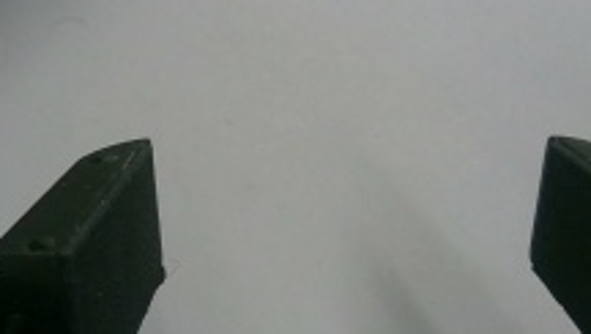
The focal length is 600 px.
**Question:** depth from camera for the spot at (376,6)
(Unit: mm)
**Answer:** 239 mm

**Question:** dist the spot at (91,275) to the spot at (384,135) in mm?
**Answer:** 138 mm

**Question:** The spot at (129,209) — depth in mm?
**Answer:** 90 mm

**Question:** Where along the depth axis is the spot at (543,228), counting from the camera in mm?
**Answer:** 106 mm

